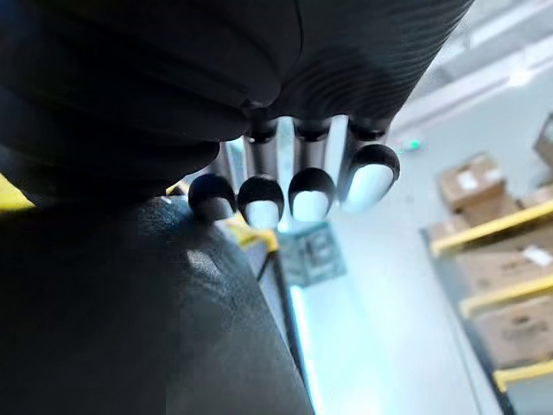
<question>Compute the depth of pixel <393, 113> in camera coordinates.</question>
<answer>87 mm.</answer>
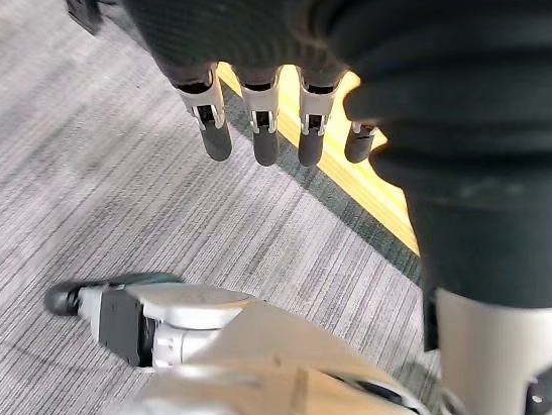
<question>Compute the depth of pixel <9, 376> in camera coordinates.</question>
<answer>435 mm.</answer>
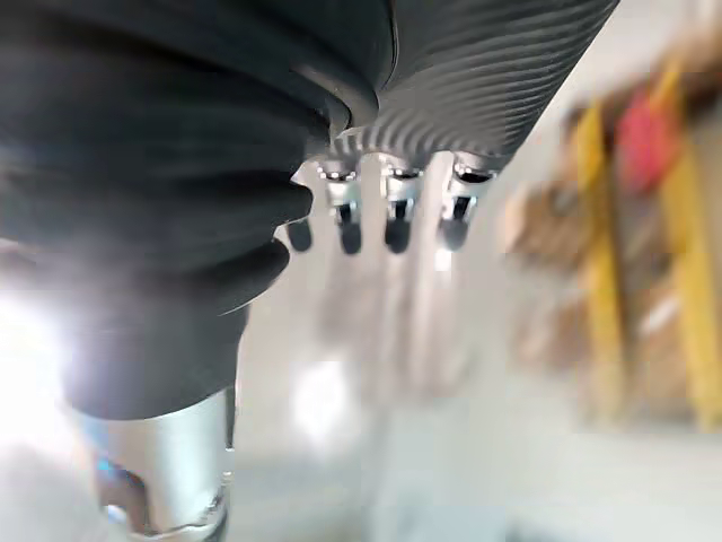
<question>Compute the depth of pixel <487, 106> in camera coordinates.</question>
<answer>86 mm.</answer>
